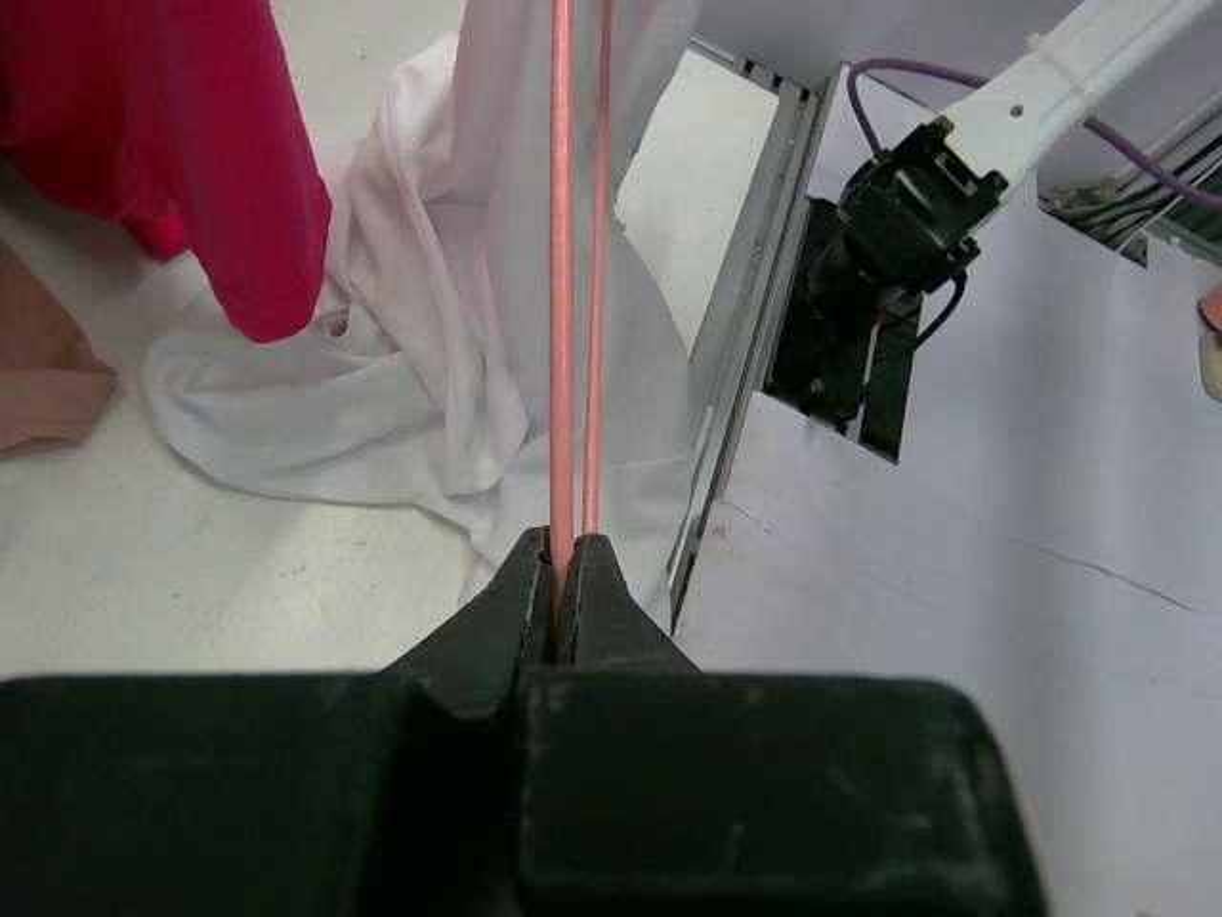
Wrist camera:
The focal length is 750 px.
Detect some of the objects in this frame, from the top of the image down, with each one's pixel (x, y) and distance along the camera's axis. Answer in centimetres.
1. red cloth: [180, 123]; 24.5 cm
2. pink cloth: [54, 388]; 35.7 cm

